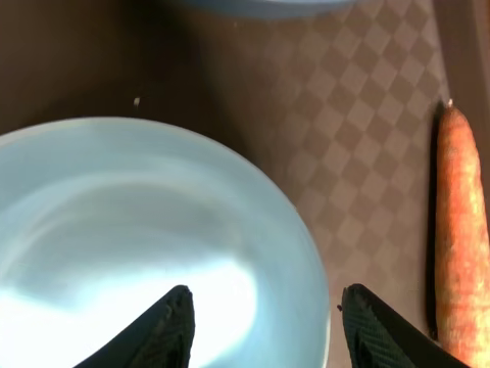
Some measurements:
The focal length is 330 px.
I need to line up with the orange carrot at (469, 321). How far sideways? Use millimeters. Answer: 93 mm right
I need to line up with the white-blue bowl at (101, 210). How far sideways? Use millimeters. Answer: 59 mm left
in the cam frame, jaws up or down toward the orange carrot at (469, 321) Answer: Down
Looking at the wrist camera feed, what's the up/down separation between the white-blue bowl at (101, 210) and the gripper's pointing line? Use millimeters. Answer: 11 mm up
